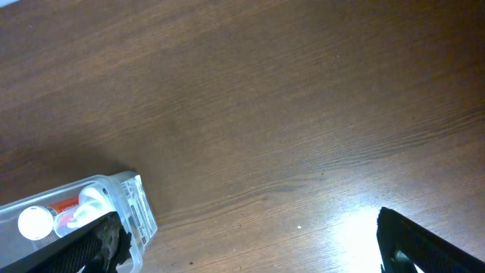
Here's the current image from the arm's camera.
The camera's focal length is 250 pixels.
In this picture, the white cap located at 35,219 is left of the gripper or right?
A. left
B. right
A
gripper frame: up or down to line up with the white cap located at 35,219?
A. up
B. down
B
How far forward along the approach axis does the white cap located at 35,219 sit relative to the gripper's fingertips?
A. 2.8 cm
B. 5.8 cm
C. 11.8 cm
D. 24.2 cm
C
